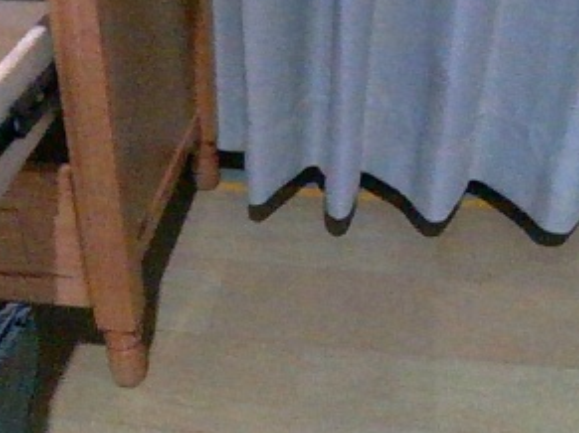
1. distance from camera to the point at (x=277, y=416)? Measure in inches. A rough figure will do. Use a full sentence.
The point at (x=277, y=416) has a depth from the camera of 31 inches.
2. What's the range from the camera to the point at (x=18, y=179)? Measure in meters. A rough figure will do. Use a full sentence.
The point at (x=18, y=179) is at a depth of 0.63 meters.
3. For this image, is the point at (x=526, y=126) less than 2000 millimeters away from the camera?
yes
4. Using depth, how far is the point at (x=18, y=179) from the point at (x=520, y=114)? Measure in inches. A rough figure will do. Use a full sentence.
As the crow flies, the point at (x=18, y=179) to the point at (x=520, y=114) is 22 inches.
